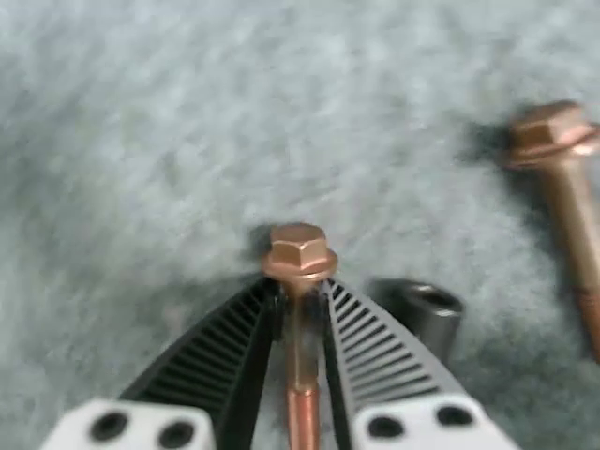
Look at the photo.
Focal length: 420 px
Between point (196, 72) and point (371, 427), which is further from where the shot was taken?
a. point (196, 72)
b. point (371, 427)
a

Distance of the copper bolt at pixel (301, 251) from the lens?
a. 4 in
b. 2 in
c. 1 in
a

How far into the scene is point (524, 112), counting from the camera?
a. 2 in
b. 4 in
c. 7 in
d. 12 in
b

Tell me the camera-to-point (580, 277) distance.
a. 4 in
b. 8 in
a

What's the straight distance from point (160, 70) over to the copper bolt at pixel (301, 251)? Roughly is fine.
2 in.

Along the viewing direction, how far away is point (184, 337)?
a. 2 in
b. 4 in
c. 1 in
b

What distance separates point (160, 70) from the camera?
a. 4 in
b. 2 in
a

